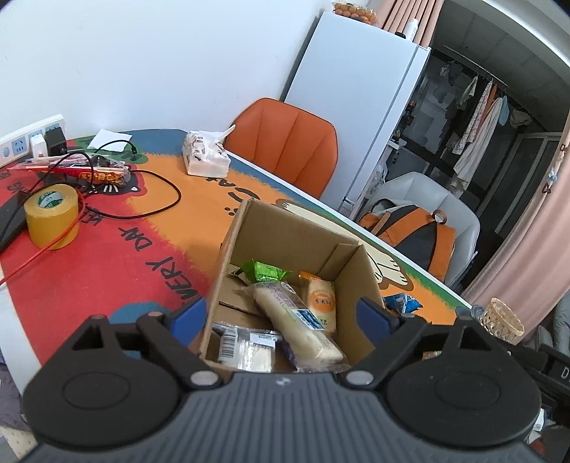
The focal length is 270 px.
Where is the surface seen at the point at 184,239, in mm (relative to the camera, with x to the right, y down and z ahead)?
(-138, 2, 355)

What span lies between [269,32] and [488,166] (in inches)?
119.13

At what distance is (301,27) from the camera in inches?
36.46

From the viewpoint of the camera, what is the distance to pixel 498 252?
129.8 cm

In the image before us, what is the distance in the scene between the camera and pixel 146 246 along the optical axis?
0.313 metres

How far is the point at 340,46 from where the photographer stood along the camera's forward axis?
0.948 m

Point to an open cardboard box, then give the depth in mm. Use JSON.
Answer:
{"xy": [285, 231], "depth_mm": 314}

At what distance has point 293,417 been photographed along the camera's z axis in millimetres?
47

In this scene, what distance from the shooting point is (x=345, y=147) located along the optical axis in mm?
1130

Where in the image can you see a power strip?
(32, 140)

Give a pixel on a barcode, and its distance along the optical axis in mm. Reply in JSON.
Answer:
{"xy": [227, 346], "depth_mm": 205}

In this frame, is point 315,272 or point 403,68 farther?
point 403,68

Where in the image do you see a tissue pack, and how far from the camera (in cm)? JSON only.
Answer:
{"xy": [205, 155], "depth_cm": 49.9}

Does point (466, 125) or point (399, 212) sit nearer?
point (399, 212)

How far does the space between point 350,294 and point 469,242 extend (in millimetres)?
777

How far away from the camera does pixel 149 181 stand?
1.444ft

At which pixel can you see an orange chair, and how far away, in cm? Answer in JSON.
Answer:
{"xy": [285, 142], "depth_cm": 110.3}

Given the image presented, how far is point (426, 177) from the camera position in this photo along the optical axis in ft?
3.152

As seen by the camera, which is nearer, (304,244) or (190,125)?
(304,244)

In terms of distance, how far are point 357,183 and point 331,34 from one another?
0.730m

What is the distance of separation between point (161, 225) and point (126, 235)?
0.059 metres

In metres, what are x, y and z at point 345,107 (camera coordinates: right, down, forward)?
(0.276, -0.578, 1.059)
